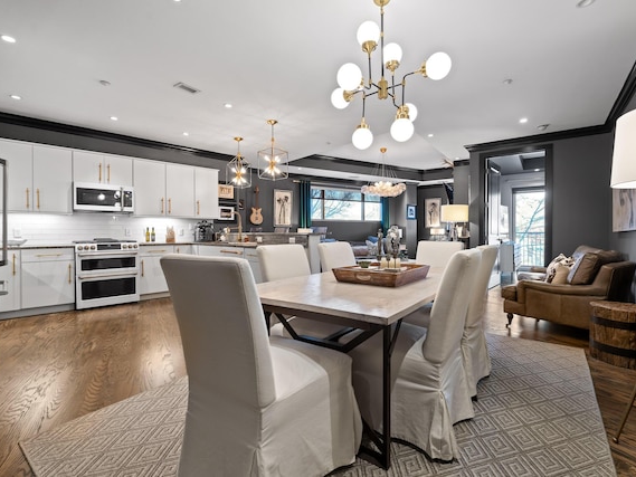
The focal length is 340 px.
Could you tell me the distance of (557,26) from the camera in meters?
2.41

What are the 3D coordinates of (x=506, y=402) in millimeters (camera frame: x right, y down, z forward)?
(1168, 1015, 2055)

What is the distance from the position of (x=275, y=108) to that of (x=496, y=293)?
4.61 metres

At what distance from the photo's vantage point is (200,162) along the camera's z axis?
6.27 meters

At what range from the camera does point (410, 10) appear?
7.37 ft

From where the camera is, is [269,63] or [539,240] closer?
[269,63]

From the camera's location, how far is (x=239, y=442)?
1212 mm

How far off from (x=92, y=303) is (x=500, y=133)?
6434mm

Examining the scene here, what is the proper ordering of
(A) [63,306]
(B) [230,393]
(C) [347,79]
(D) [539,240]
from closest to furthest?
(B) [230,393] → (C) [347,79] → (A) [63,306] → (D) [539,240]

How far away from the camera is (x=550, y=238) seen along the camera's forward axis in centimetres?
524

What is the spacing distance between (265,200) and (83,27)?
17.3 feet

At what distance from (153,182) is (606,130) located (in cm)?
681

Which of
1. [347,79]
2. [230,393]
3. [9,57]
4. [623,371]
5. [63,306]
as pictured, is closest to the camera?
[230,393]

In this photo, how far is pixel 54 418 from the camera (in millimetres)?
1973

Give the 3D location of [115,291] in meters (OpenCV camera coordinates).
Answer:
(-2.90, 0.75, 4.89)

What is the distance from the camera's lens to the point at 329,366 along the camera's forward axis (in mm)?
1433

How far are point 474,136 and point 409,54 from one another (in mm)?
3066

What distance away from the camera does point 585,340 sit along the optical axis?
10.7ft

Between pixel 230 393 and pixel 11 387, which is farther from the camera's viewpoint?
pixel 11 387

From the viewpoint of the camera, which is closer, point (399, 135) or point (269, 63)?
point (399, 135)

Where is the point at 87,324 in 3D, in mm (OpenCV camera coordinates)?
(-2658, 994, 3953)

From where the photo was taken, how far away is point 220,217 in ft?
21.6

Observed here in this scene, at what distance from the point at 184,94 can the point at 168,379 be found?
114 inches
